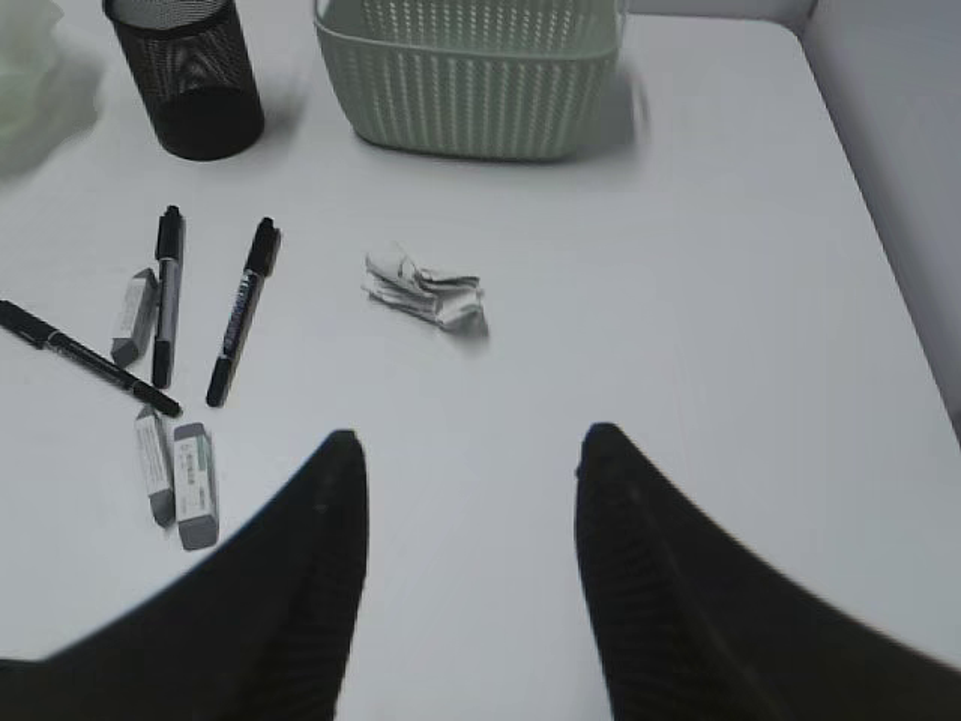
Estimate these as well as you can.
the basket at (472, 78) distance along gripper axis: 37 cm
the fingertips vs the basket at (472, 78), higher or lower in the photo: lower
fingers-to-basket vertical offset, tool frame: up 3 cm
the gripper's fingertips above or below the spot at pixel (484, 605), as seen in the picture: above
